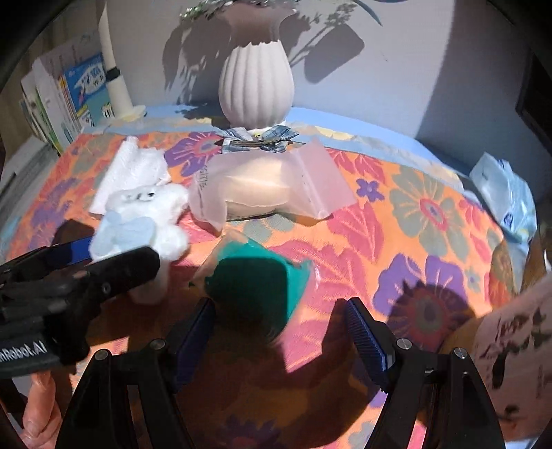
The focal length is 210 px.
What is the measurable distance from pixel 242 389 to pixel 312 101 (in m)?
0.379

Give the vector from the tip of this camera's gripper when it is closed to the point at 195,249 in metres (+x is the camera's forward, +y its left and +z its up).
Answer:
(0.012, 0.059, 0.032)

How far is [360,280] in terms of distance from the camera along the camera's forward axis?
0.130m

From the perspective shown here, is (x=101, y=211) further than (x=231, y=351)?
Yes

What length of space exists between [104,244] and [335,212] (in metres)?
0.165

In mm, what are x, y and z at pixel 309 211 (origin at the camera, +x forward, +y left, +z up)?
(141, -21, 22)

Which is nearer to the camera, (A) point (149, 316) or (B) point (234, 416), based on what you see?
(B) point (234, 416)

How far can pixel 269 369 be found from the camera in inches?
4.00

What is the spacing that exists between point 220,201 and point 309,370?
4.47 inches

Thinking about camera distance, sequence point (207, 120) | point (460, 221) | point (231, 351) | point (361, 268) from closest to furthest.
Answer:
point (231, 351)
point (361, 268)
point (460, 221)
point (207, 120)

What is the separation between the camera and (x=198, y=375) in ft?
0.322

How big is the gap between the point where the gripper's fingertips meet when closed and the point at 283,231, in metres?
0.050

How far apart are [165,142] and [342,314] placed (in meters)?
0.276

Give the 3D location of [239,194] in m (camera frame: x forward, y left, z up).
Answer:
(0.133, 0.025, 0.031)

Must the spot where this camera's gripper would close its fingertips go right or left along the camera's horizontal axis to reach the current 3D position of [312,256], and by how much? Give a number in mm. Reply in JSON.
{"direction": "right", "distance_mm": 21}

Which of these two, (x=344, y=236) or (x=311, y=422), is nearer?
(x=311, y=422)

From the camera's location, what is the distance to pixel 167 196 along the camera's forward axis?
0.128m

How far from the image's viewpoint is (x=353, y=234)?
0.493ft

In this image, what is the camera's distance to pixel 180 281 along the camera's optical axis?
0.422ft

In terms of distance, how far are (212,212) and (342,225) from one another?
94 millimetres

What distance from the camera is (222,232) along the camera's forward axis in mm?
148

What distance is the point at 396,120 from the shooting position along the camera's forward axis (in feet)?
0.876

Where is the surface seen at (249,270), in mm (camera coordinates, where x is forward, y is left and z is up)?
(102, 14, -13)

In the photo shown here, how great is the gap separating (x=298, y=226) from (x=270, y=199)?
0.030m

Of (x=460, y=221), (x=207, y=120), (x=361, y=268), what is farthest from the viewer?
(x=207, y=120)

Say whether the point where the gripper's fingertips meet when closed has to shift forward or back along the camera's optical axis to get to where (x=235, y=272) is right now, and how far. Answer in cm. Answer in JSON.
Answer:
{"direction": "back", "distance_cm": 2.6}

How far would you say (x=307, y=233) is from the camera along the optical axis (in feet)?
0.492
